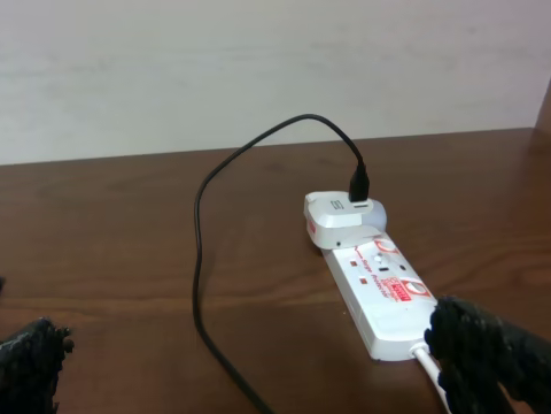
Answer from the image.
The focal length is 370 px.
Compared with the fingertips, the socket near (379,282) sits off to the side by 12 cm to the right.
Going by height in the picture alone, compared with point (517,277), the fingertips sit lower.
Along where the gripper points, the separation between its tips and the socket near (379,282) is 19 cm.
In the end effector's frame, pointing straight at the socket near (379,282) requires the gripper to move down.
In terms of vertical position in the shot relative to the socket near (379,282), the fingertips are further down.
